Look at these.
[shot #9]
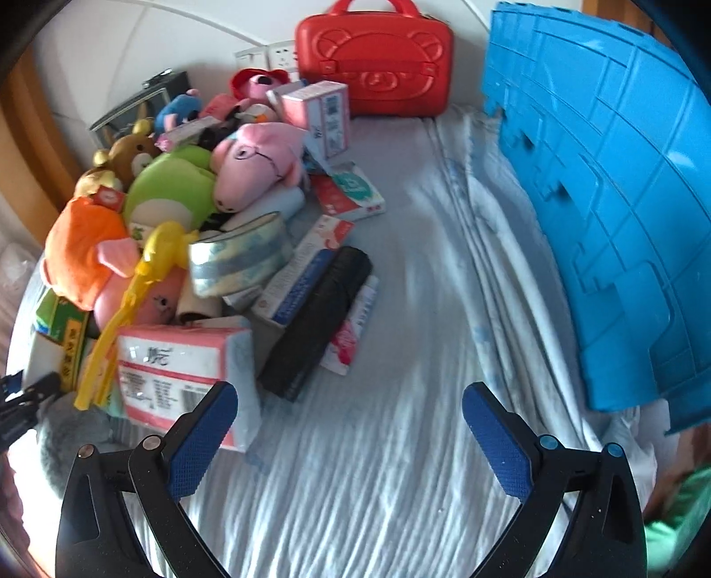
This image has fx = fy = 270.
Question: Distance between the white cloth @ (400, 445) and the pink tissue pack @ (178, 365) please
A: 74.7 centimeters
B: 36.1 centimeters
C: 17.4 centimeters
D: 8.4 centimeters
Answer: C

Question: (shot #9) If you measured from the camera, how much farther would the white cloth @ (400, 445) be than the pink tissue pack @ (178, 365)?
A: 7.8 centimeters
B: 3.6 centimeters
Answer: B

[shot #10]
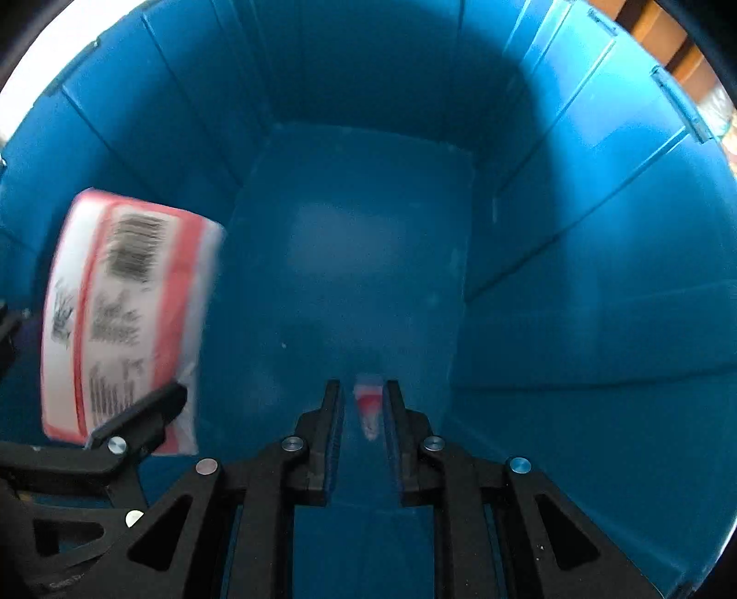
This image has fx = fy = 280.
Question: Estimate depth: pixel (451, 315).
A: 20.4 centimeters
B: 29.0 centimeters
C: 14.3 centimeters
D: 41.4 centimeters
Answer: B

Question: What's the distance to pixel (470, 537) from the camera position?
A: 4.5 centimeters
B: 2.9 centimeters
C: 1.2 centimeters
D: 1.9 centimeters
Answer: A

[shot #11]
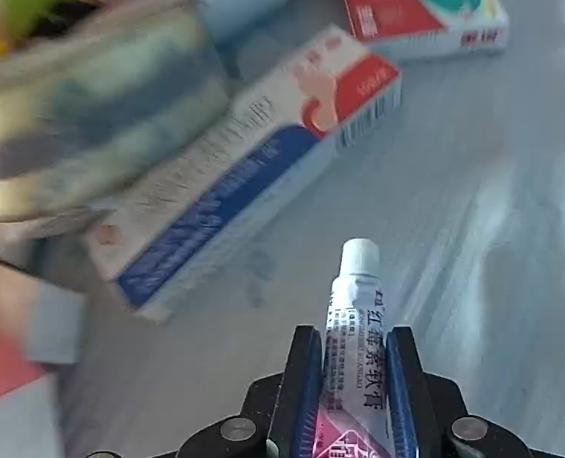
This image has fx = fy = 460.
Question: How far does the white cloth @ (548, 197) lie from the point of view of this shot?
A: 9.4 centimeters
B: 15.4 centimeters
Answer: B

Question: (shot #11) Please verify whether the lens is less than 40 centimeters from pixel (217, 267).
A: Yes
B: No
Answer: A

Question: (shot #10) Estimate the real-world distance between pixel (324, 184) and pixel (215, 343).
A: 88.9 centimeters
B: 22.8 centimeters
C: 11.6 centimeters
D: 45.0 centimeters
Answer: B

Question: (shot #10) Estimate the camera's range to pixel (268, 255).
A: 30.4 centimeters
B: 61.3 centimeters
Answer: A

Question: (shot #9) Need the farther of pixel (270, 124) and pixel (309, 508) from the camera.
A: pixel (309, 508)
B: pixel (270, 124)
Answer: B

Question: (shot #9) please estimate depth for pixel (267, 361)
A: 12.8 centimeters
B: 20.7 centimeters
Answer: B

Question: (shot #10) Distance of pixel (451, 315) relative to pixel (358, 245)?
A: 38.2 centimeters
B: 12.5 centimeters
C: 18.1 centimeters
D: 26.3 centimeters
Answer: B

